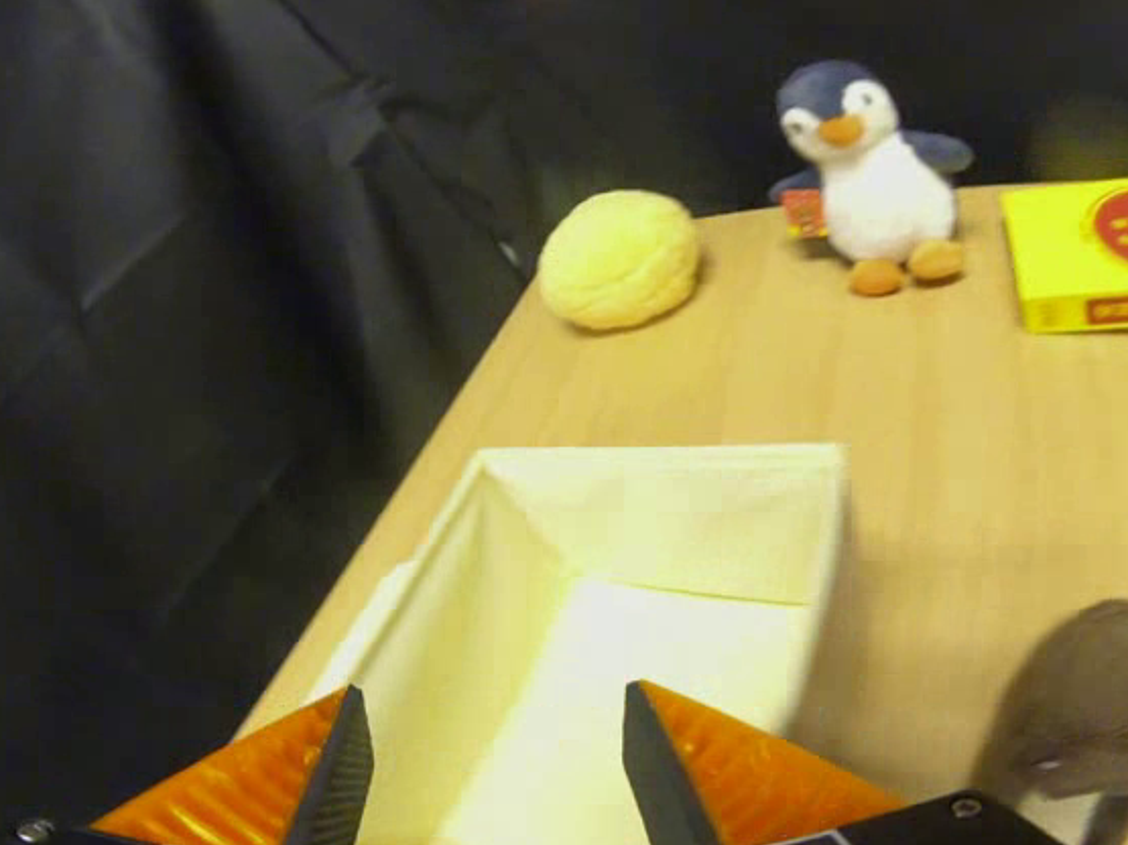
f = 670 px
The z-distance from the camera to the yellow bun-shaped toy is 0.583 metres.
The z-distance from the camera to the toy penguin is 0.449 metres.
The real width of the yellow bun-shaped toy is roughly 0.152 metres.
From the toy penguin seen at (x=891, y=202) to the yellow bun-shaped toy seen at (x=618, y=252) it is 0.255 metres.
